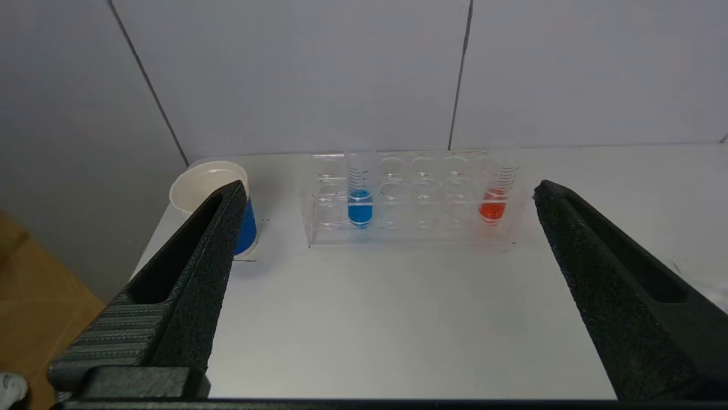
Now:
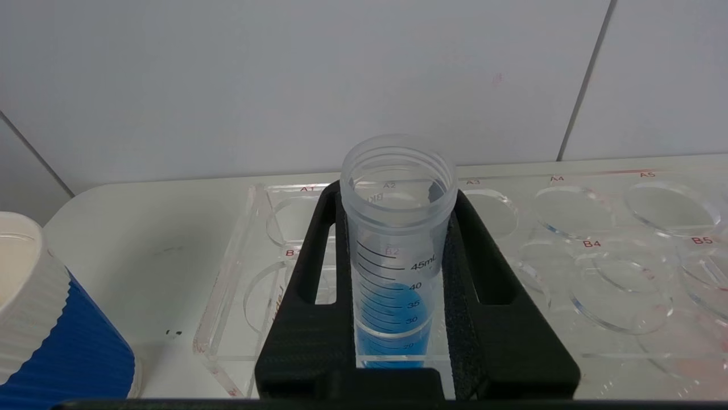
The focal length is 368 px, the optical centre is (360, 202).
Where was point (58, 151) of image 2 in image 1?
[187, 137]
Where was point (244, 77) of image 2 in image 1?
[295, 104]
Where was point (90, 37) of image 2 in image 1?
[224, 84]
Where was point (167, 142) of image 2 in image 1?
[248, 134]
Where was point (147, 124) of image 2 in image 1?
[240, 125]
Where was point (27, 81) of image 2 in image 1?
[185, 102]
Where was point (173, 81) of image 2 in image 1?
[259, 105]
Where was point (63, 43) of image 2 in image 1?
[210, 86]
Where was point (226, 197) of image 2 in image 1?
[277, 164]
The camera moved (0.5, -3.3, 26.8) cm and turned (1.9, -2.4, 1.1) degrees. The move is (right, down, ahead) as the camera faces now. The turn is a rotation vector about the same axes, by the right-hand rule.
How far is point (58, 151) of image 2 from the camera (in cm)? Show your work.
In image 1: (187, 137)
Lens distortion: small
Corrected for the turn = (187, 137) rotated by (-1.9, 2.4, -1.1) degrees = (205, 154)
Disparity in x = 205 - 58 = 147 px
Pixels from centre = 205 - 360 = -155 px
Depth = (focal length * move right - pixels from centre * move ahead) / disparity = (368 * 0.5 - (-155) * 26.8) / 147 = (184 - (-4154)) / 147 = 4338 / 147 = 29.5 cm
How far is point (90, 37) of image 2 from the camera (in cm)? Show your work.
In image 1: (224, 84)
Lens distortion: small
Corrected for the turn = (224, 84) rotated by (-1.9, 2.4, -1.1) degrees = (240, 101)
Disparity in x = 240 - 90 = 150 px
Pixels from centre = 240 - 360 = -120 px
Depth = (focal length * move right - pixels from centre * move ahead) / disparity = (368 * 0.5 - (-120) * 26.8) / 150 = (184 - (-3216)) / 150 = 3400 / 150 = 22.7 cm
